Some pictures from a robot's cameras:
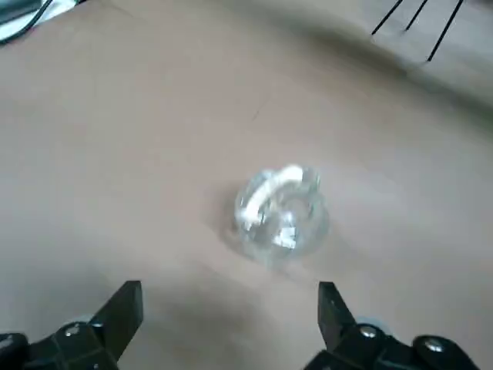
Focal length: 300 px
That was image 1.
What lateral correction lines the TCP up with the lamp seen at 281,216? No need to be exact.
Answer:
Roughly 35mm to the right.
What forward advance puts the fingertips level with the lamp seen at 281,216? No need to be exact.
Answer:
Approx. 99mm.
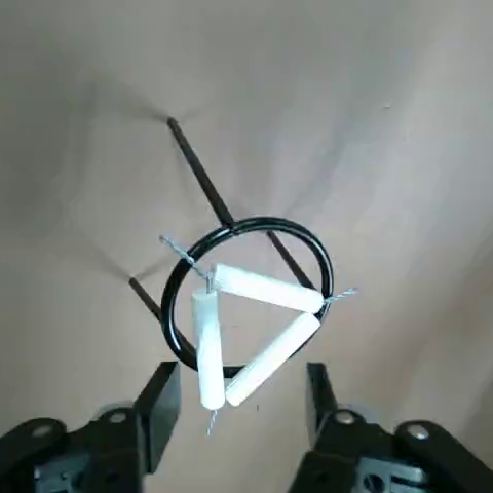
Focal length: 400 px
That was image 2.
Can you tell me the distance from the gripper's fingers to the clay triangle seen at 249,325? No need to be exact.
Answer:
191mm away.
